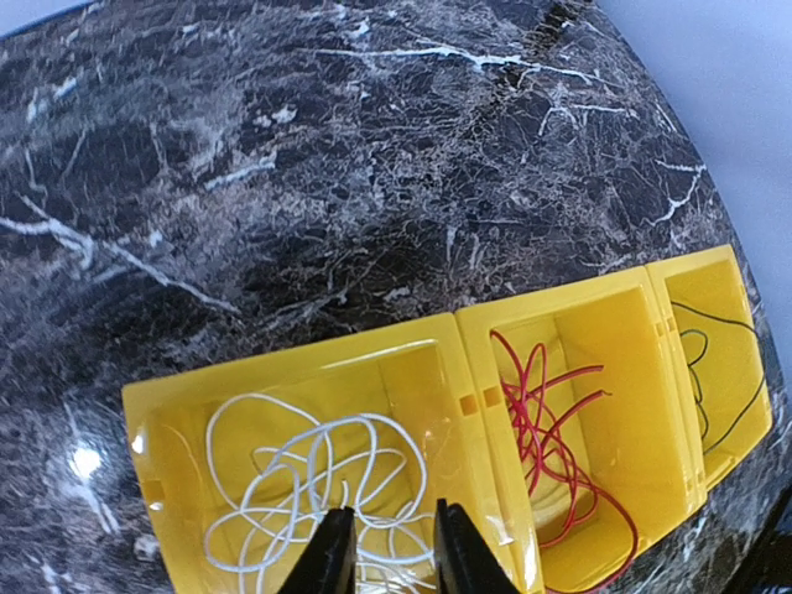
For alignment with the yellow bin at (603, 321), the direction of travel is right.
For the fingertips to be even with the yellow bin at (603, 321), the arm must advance 13.0 cm.
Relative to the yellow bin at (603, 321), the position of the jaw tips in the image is lower.
